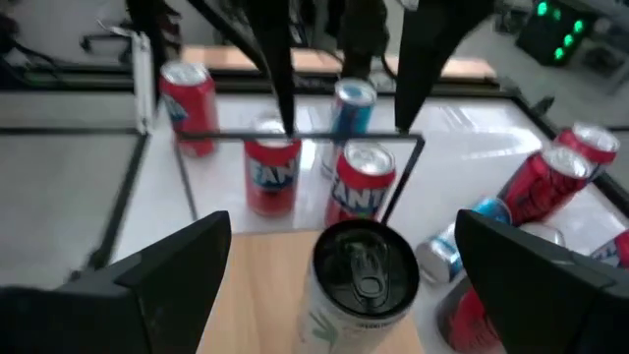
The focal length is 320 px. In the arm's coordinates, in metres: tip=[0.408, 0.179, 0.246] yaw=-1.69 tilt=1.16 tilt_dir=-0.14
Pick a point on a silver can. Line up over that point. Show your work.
Silver can: pixel (364, 271)
Going straight down, the gripper lands at: (328, 303)
Offset right in the image ≈ 0.018 m
Offset up in the image ≈ 0.016 m
Image right, in the arm's axes = (cos(yaw), sin(yaw)) = (cos(-1.69), sin(-1.69)) = (-0.119, -0.993)
Image up, in the arm's axes = (-sin(yaw), cos(yaw)) = (0.993, -0.119)
Move = offset right × image right + offset up × image up = 0.018 × (-0.119, -0.993) + 0.016 × (0.993, -0.119) = (0.014, -0.020) m
Goal = tip + move = (0.408, 0.179) + (0.014, -0.020) = (0.422, 0.159) m
Length of the move = √(0.014² + (-0.020)²) = 0.024 m
Already lined up (within 0.02 m)? 0.024 ≥ 0.02, so no
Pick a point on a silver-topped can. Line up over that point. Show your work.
Silver-topped can: pixel (439, 262)
Going straight down, the gripper lands at: (328, 303)
Offset right in the image ≈ 0.142 m
Offset up in the image ≈ 0.121 m
Image right, in the arm's axes = (cos(yaw), sin(yaw)) = (cos(-1.69), sin(-1.69)) = (-0.119, -0.993)
Image up, in the arm's axes = (-sin(yaw), cos(yaw)) = (0.993, -0.119)
Move = offset right × image right + offset up × image up = 0.142 × (-0.119, -0.993) + 0.121 × (0.993, -0.119) = (0.103, -0.155) m
Goal = tip + move = (0.408, 0.179) + (0.103, -0.155) = (0.511, 0.024) m
Length of the move = √(0.103² + (-0.155)²) = 0.186 m
Already lined up (within 0.02 m)? 0.186 ≥ 0.02, so no
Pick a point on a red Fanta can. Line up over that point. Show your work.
Red Fanta can: pixel (551, 176)
Going straight down, the gripper lands at: (328, 303)
Offset right in the image ≈ 0.264 m
Offset up in the image ≈ 0.191 m
Image right, in the arm's axes = (cos(yaw), sin(yaw)) = (cos(-1.69), sin(-1.69)) = (-0.119, -0.993)
Image up, in the arm's axes = (-sin(yaw), cos(yaw)) = (0.993, -0.119)
Move = offset right × image right + offset up × image up = 0.264 × (-0.119, -0.993) + 0.191 × (0.993, -0.119) = (0.158, -0.285) m
Goal = tip + move = (0.408, 0.179) + (0.158, -0.285) = (0.566, -0.106) m
Length of the move = √(0.158² + (-0.285)²) = 0.326 m
Already lined up (within 0.02 m)? 0.326 ≥ 0.02, so no
